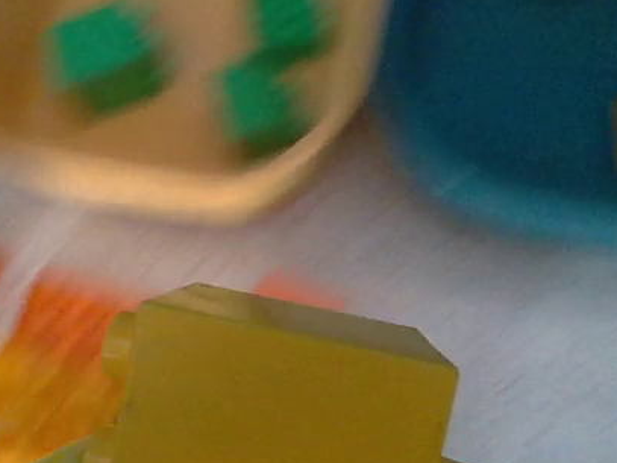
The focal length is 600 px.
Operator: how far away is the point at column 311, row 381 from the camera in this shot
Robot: I'd estimate 6.5 centimetres.
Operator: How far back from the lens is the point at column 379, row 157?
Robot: 25.4 centimetres.
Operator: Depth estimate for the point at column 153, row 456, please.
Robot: The depth is 6.5 centimetres.
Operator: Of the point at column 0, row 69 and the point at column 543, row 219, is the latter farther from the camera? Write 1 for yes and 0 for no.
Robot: 0
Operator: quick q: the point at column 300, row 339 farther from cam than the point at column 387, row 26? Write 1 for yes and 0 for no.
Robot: 0
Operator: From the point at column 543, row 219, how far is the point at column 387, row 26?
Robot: roughly 7.8 centimetres
